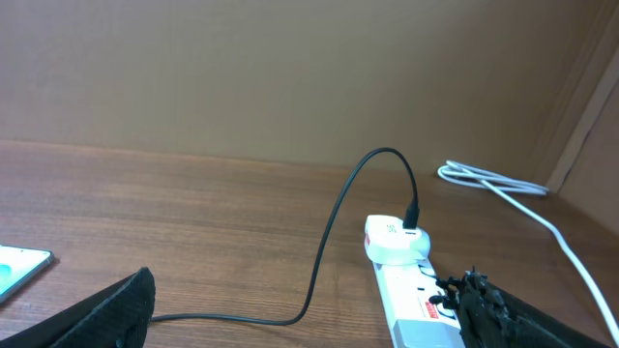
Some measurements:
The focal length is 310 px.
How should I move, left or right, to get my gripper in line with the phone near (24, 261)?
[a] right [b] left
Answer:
b
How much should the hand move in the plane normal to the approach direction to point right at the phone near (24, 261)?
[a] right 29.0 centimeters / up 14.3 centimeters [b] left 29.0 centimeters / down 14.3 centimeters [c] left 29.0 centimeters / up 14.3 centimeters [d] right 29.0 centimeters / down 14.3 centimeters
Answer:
b
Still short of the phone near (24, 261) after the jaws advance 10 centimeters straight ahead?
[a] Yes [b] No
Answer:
a
